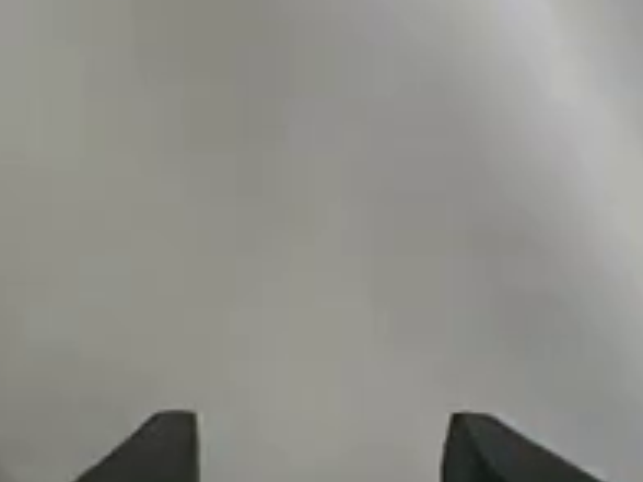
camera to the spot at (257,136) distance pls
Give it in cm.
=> Somewhere near 16.7 cm.
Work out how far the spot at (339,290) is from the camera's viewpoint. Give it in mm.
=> It's roughly 173 mm from the lens.
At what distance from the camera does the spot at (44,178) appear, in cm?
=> Estimated at 15.1 cm.
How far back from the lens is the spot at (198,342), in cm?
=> Approximately 16.0 cm.
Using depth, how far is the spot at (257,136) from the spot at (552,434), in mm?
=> They're about 75 mm apart.
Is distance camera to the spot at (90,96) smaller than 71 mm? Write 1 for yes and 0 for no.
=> 0
